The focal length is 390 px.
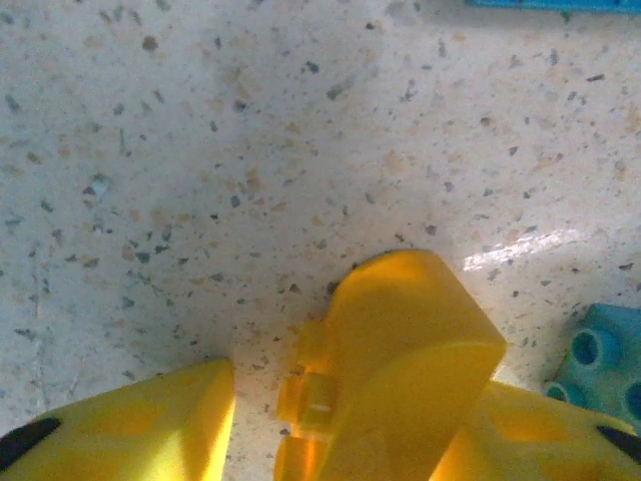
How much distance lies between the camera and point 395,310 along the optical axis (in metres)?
0.065

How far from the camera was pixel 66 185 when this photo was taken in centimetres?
7.3

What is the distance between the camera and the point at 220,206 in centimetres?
7.7

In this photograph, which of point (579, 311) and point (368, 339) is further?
point (579, 311)

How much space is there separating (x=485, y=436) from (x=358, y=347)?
2.4 centimetres

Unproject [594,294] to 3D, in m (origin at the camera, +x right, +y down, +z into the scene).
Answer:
(0.064, 0.013, 0.091)

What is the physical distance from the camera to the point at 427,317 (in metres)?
0.061

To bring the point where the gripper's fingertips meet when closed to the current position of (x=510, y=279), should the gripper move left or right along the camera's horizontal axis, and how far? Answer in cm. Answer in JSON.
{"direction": "right", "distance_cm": 4.1}

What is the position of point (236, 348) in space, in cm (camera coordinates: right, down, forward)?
(-1.9, 2.5, 9.0)

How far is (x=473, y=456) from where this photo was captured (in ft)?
0.201

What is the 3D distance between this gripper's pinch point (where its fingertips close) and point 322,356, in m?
0.019

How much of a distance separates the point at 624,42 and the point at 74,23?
9.5 centimetres

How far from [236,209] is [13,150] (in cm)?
4.1

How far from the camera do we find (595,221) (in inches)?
3.28

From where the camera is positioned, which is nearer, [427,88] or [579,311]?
[427,88]

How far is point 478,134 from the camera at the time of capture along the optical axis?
74 mm

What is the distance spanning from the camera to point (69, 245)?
3.05 inches

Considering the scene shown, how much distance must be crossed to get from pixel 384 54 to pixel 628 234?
67 mm

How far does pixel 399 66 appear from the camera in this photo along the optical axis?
0.069 m

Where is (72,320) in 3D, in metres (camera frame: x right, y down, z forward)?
(-0.054, 0.017, 0.084)

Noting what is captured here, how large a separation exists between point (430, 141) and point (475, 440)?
52 mm

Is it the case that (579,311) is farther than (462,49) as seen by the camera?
Yes

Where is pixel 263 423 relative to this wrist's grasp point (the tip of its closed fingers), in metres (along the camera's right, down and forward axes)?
(-0.016, 0.013, 0.006)

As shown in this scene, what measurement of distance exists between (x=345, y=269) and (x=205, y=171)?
1.36 inches

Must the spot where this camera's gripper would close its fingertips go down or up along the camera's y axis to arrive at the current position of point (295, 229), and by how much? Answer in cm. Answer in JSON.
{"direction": "up", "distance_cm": 3.6}
